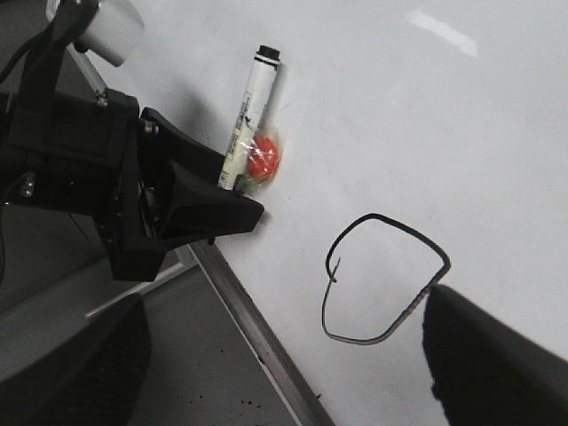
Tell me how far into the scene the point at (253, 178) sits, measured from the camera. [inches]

~11.1 inches.

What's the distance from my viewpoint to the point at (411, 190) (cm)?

~21.6 centimeters.

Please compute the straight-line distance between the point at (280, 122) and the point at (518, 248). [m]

~0.157 meters.

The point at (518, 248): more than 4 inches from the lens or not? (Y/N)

Y.

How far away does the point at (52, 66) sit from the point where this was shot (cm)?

~19.6 centimeters.

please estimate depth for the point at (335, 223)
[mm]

~251 millimeters.

